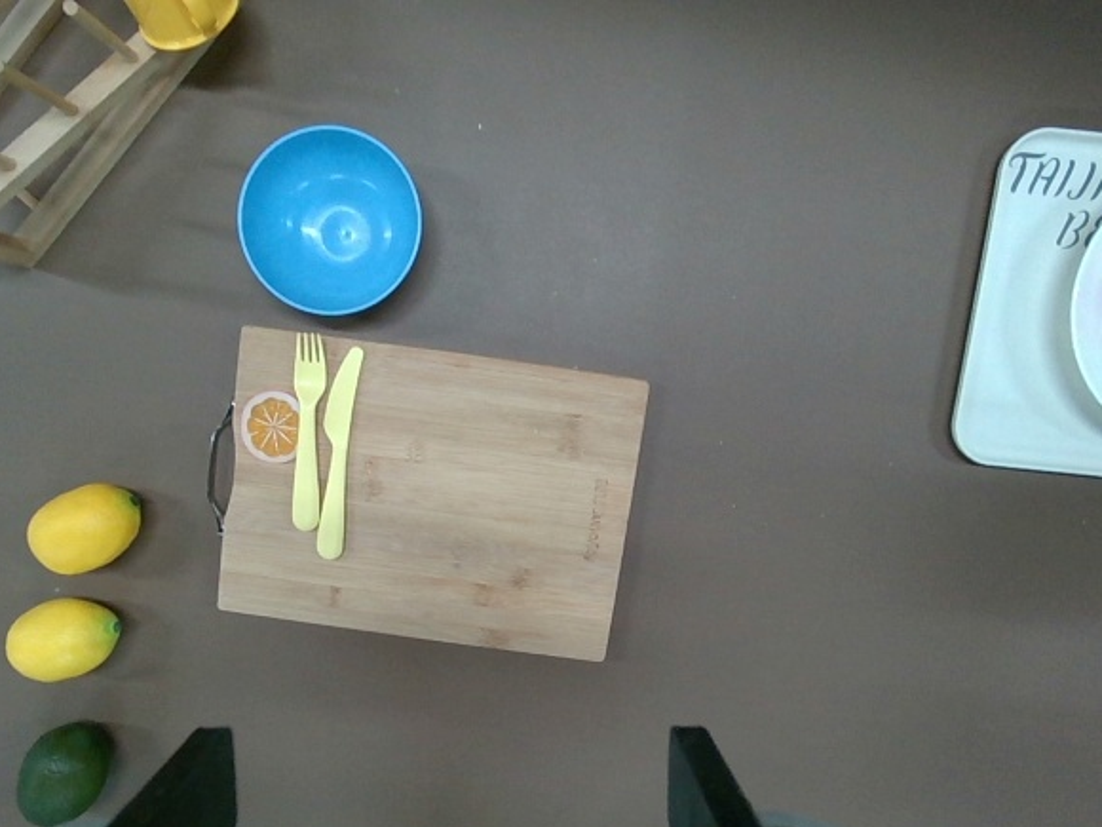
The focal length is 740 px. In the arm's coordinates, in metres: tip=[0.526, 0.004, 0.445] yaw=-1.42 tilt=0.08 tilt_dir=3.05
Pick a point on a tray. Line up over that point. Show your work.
Tray: at (491, 476)
Where the gripper would land: (497, 452)
Offset right in the picture ≈ -0.006 m
Offset up in the picture ≈ -0.019 m
Picture right, in the arm's axes = (cos(yaw), sin(yaw)) = (cos(-1.42), sin(-1.42)) = (0.150, -0.989)
Picture up, in the arm's axes = (-sin(yaw), cos(yaw)) = (0.989, 0.150)
Move = offset right · picture right + offset up · picture up = -0.006 · (0.150, -0.989) + (-0.019) · (0.989, 0.150) = (-0.020, 0.003) m
Goal = tip + move = (0.526, 0.004) + (-0.020, 0.003) = (0.506, 0.007) m
Distance to move = √((-0.020)² + 0.003²) = 0.02022 m
Already lined up (within 0.02 m)? 0.02022 ≥ 0.02, so no
